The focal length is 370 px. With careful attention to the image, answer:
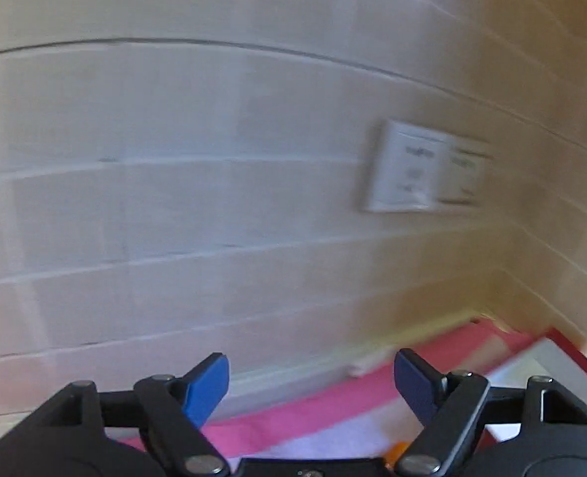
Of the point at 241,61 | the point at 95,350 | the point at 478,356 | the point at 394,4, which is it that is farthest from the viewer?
the point at 478,356

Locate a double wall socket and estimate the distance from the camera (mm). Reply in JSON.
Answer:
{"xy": [427, 173], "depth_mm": 323}

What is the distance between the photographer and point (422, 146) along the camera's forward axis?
305mm

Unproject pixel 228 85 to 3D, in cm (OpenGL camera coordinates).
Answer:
(-4.1, 9.4, -21.0)

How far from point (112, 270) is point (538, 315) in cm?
53.7

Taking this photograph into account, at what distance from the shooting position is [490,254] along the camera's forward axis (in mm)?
475

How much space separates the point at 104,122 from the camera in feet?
0.608

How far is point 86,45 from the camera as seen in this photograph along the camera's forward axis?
15.8 centimetres

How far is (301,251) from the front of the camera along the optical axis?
30.7cm

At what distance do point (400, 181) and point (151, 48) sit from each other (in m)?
0.228

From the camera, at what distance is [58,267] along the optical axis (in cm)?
21.0

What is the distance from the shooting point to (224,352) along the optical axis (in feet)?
1.055

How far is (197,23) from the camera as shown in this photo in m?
0.182

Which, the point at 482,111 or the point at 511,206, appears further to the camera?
the point at 511,206

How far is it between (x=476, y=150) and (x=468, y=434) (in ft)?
1.133

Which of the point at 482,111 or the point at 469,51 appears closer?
the point at 469,51

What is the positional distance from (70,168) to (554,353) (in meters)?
0.575

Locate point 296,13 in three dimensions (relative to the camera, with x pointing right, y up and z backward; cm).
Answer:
(0.0, 14.4, -20.3)
